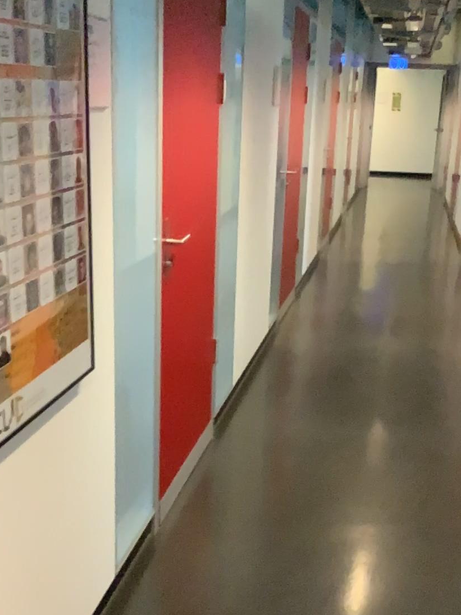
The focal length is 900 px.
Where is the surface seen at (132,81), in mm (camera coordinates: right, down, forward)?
(-292, -675, 2784)

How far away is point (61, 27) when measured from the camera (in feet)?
6.58

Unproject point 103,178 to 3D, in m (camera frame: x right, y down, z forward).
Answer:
(-0.32, -0.32, 2.31)

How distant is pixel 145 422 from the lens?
3.13 metres

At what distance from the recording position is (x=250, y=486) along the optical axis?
3710mm

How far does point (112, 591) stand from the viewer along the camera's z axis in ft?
9.34

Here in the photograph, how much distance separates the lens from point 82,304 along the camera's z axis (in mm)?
2300

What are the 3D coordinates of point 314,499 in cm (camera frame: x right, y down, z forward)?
(34, 77, 360)

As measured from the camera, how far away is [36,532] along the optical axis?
6.97 feet

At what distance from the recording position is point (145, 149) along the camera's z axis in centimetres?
293

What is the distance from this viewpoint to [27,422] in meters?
2.01

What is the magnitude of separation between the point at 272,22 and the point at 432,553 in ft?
10.1

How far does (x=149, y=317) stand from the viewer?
121 inches
